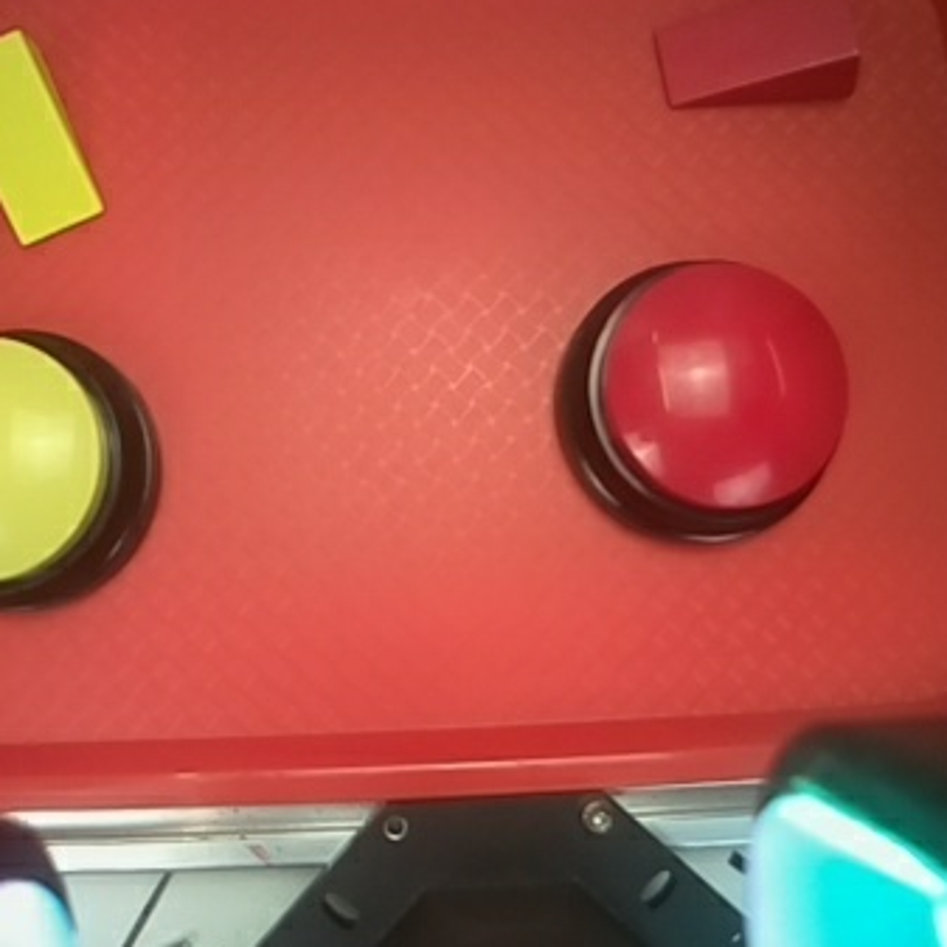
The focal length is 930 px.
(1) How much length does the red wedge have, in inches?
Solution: 2.5 in
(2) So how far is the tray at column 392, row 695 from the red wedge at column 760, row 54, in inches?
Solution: 9.7 in
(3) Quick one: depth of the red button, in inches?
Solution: 10.7 in
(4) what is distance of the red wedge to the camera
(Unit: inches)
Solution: 11.9 in
